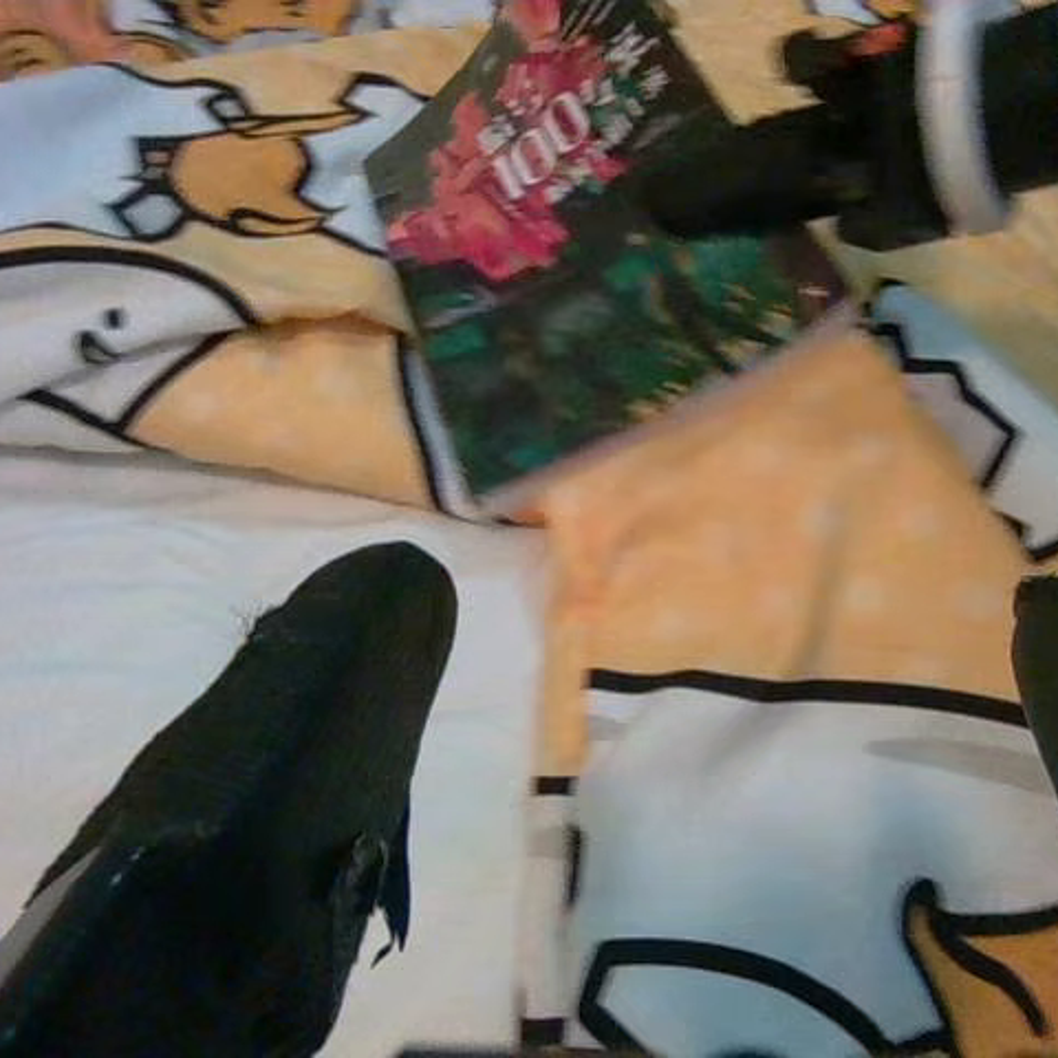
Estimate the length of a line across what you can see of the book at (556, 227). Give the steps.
Physical span: about 12.6 cm
Edges: (413, 314), (728, 124)
Apparent span = sqrt((728 - 413)^2 + (314 - 124)^2) = 368 px
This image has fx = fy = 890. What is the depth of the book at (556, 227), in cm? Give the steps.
Depth = focal length * physical span / apparent span = 890 * 12.6 / 368 = 30.5 cm
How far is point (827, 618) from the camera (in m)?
0.249
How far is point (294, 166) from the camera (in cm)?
36.1
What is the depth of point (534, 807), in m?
0.242
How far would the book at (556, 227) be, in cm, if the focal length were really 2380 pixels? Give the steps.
Depth = focal length * physical span / apparent span = 2380 * 12.6 / 368 = 81.5 cm
